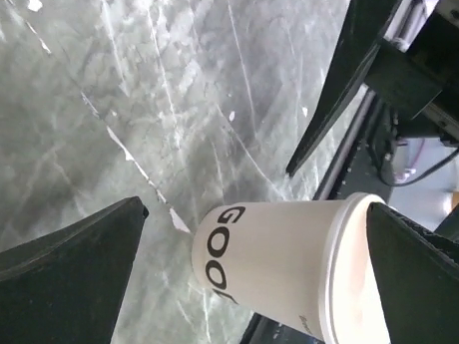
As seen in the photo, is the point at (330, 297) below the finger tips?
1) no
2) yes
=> 2
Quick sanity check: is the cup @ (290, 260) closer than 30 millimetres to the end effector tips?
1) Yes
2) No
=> 2
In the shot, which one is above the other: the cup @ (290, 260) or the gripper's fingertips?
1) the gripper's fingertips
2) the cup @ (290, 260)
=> 1
